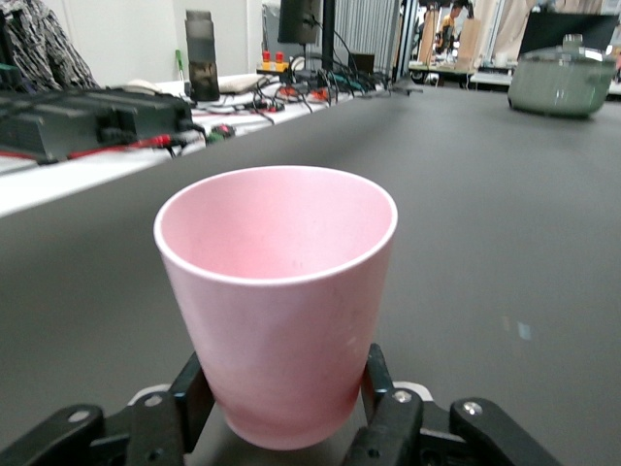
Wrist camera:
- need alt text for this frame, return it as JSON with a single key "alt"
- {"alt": "Pink cup between black gripper fingers over a grey table, with electronics and cables behind"}
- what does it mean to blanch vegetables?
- Boil them briefly, then cool them in ice water.
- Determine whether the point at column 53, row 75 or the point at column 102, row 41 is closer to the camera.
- the point at column 53, row 75
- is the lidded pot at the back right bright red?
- No, it's pale green.
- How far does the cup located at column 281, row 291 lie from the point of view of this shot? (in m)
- 0.08 m
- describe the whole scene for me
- A pink cup sits between the black fingers of a gripper above a dark grey tabletop. A pale green lidded pot stands at the back right, and black boxes with tangled cables line a white surface on the left. More of the room is visible in the background.
